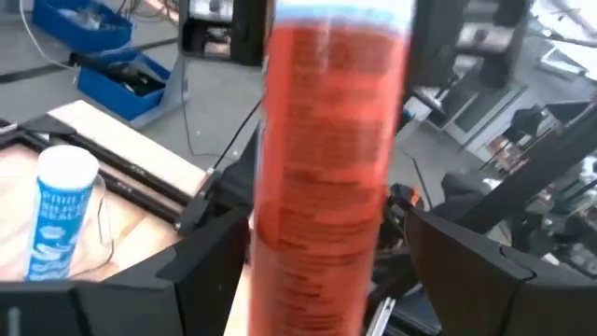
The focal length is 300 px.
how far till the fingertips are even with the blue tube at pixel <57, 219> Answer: 177 millimetres
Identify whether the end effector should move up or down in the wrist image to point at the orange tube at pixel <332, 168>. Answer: up
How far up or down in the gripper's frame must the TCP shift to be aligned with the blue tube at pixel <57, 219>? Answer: 99 millimetres down
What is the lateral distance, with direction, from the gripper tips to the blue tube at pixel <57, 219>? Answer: 264 millimetres left
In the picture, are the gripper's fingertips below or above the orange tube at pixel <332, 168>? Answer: below
